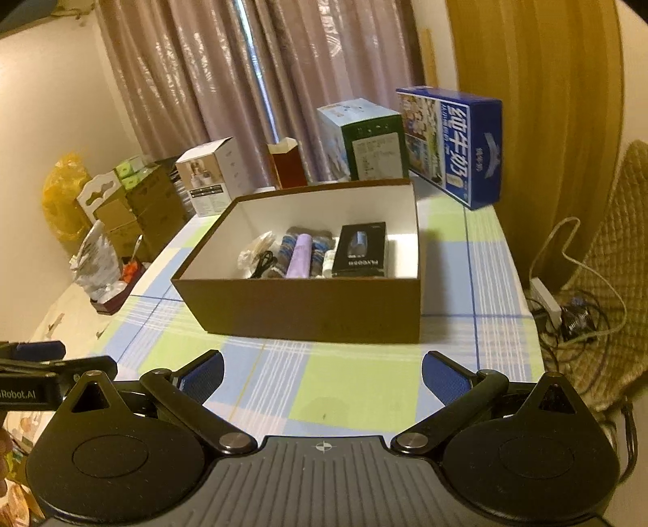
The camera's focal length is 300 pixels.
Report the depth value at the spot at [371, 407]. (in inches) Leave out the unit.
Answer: 12.8
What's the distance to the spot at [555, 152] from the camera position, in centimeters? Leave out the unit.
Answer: 55.5
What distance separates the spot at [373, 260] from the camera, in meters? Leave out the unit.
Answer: 0.443
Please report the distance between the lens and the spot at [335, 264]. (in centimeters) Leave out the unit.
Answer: 45.8
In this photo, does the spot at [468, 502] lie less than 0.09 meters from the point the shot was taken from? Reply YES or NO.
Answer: YES
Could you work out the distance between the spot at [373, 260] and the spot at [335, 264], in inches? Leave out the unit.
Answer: 2.3
